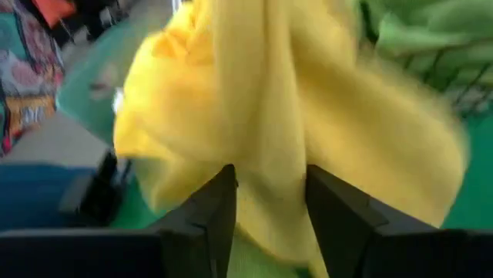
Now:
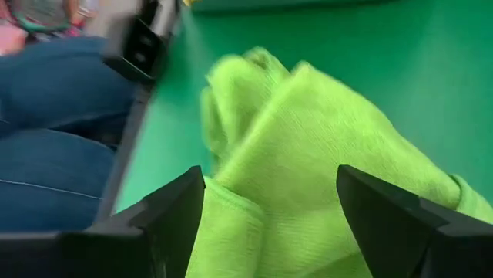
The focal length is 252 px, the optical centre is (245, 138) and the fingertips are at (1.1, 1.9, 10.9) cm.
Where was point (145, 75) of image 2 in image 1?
[100, 223]
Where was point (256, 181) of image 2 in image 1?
out of view
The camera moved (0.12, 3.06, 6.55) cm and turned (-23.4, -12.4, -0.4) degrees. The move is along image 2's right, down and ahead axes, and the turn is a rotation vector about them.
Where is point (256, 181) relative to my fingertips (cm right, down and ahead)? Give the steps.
Same point in image 1: out of view, so can't triangulate
Estimated depth ≈ 14.7 cm
Right of the camera = (x − centre x) × depth ÷ focal length = (256 − 245) × 14.7 ÷ 252 = 0.6 cm
Down from the camera = (y − centre y) × depth ÷ focal length = (181 − 138) × 14.7 ÷ 252 = 2.5 cm
Offset = (right, down, depth) − fingertips = (0.6, 2.5, 14.7) − (1.1, 1.9, 10.9) = (-0.5, 0.6, 3.8) cm
If I closed now, would that point be between the fingertips? no
